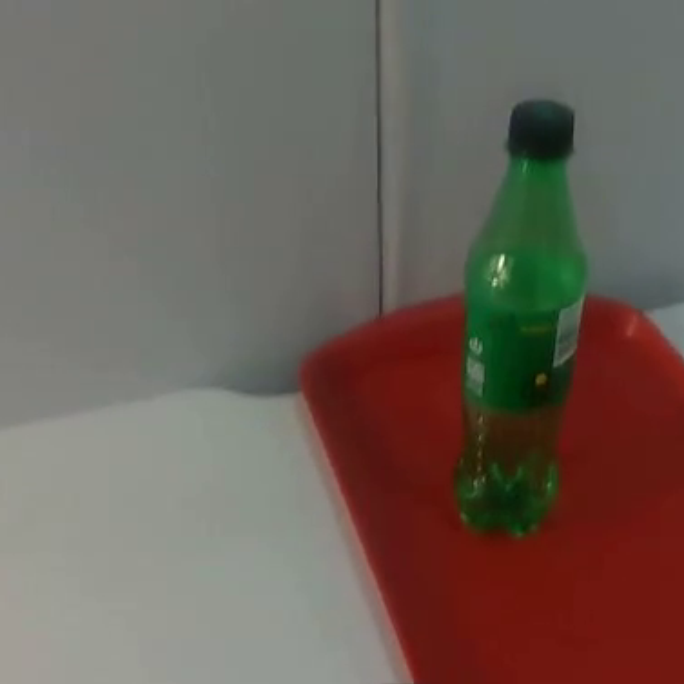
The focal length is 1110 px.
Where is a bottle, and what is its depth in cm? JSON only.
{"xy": [527, 262], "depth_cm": 52.3}
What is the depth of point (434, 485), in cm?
66.2
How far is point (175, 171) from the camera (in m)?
0.621
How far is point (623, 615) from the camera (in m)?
0.592
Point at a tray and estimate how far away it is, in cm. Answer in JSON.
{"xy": [681, 617], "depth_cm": 59.3}
